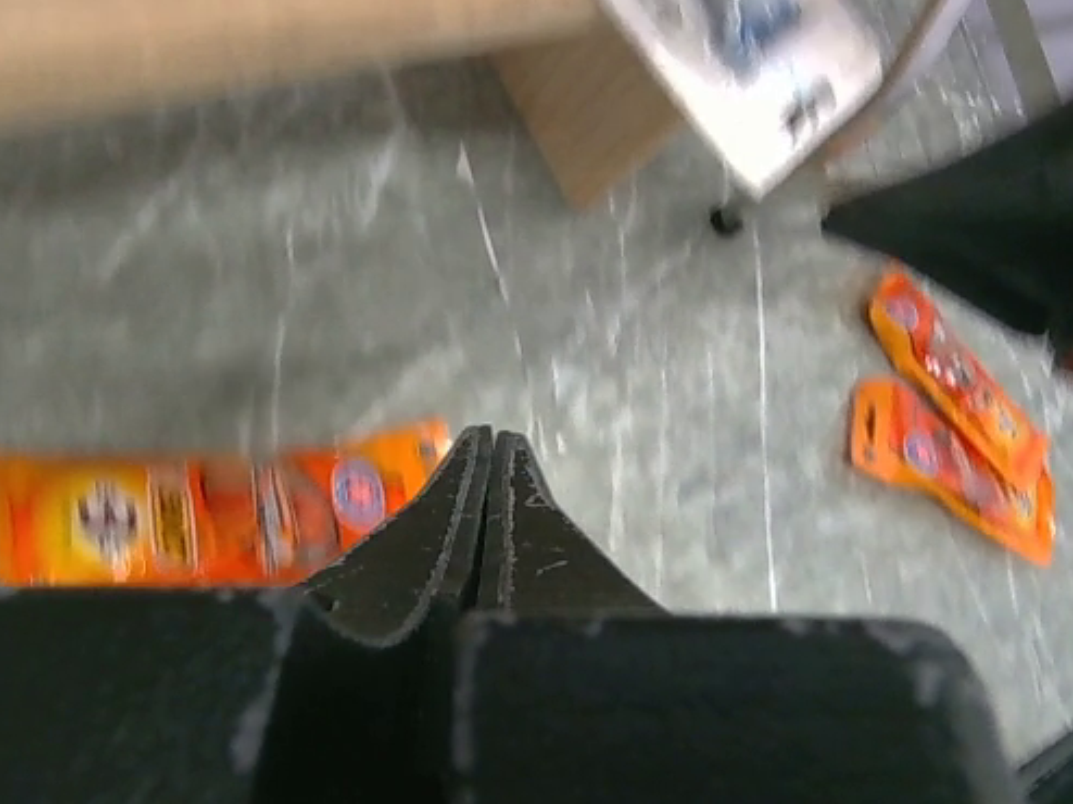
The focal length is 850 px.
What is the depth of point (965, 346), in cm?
64.3
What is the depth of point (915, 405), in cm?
56.7
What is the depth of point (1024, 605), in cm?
57.7
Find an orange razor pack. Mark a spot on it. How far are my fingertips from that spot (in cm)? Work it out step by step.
Where the fingertips would meet: at (497, 450), depth ~ 14.9 cm
Orange razor pack: at (917, 342), depth ~ 58.7 cm
Ahead = object depth - fingertip depth = 58.7 - 14.9 = 43.8 cm
Right of the fingertips ~ 27.4 cm
Down from the fingertips ~ -2.2 cm
Distance = sqrt(ahead**2 + right**2 + down**2) = sqrt(43.8**2 + 27.4**2 + (-2.2)**2) = 51.7 cm
